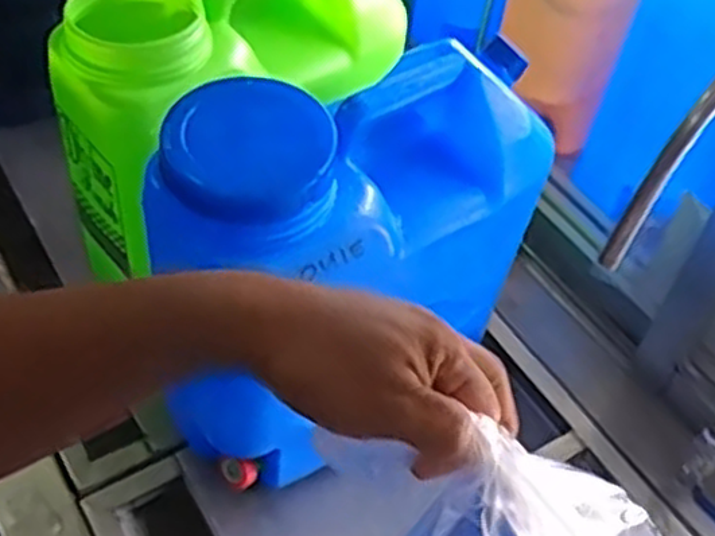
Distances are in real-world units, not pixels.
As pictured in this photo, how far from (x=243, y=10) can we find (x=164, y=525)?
1.786 ft

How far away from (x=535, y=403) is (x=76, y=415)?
71.4 cm

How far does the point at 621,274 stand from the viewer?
108.4 cm

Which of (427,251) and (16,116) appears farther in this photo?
(16,116)

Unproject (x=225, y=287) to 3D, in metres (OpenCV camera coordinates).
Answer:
(-0.054, 0.008, 0.363)

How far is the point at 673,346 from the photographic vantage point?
1008mm

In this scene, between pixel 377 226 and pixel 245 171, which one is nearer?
pixel 245 171

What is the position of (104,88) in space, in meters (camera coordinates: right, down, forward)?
(-0.211, -0.150, 0.729)

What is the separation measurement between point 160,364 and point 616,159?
888 mm

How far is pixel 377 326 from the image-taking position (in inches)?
14.04

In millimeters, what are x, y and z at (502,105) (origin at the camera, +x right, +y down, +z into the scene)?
(115, -129, 709)

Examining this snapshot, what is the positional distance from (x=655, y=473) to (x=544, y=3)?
60.6cm

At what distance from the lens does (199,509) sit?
3.013 feet

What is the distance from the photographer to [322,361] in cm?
35.4

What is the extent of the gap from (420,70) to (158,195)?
0.23 meters

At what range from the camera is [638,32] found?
42.18 inches

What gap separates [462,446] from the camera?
0.36 meters

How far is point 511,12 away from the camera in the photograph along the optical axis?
122.0 centimetres

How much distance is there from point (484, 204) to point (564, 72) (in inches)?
22.98

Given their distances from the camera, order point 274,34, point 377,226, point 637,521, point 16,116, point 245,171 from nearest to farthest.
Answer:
point 637,521 → point 245,171 → point 377,226 → point 274,34 → point 16,116

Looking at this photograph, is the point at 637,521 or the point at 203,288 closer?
the point at 203,288

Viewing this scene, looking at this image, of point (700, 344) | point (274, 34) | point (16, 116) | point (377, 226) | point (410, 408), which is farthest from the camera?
point (16, 116)

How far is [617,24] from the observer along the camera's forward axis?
112.6 cm
